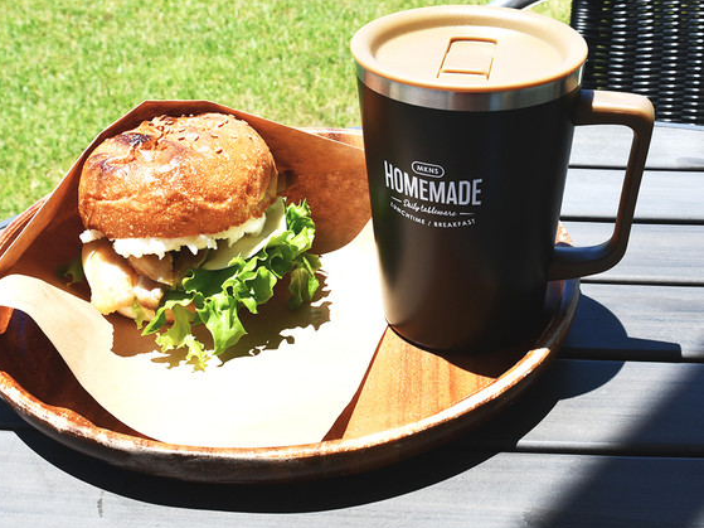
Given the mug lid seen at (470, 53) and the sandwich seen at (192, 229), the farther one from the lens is the sandwich.
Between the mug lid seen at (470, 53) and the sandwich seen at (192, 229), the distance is 15 cm.
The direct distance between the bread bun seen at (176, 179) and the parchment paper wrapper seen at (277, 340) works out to 8 cm.
